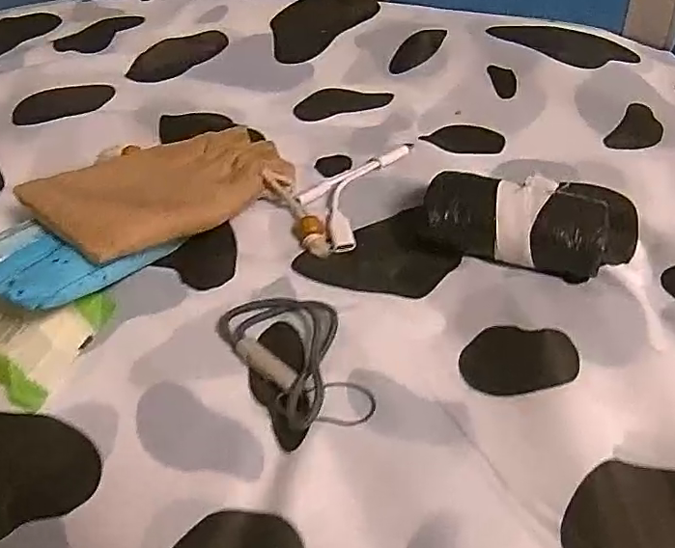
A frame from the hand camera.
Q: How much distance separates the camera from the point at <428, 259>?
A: 341 millimeters
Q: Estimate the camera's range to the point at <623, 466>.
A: 244 millimeters
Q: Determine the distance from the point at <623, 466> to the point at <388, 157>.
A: 224 millimeters
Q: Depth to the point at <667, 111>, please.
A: 408 millimeters
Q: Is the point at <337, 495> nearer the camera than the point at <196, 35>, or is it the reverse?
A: the point at <337, 495>
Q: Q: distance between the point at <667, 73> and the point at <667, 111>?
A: 68 millimeters
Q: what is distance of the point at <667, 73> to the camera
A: 457 millimeters
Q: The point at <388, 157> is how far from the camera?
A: 407 millimeters
